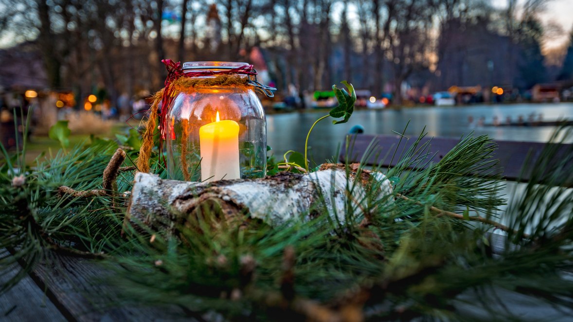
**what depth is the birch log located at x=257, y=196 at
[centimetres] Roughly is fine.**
Approximately 74 cm

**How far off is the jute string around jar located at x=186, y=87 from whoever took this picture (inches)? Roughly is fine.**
Approximately 38 in

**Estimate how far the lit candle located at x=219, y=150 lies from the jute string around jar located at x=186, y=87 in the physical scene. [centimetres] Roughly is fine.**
Approximately 12 cm

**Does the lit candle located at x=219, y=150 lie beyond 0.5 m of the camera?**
Yes

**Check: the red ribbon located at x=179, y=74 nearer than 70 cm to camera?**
No

